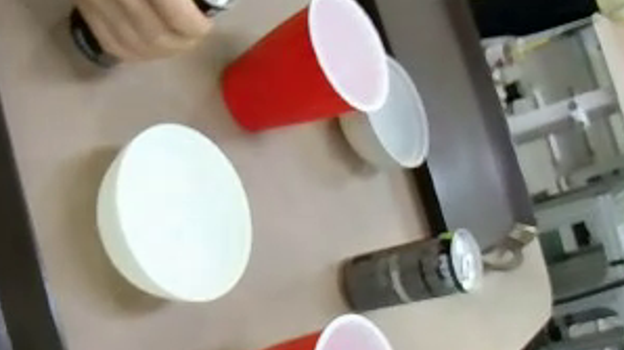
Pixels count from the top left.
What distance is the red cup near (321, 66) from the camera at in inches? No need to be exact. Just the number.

20

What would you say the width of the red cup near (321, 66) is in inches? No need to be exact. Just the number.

3

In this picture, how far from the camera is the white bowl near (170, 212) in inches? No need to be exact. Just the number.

18

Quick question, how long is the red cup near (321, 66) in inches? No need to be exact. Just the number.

5

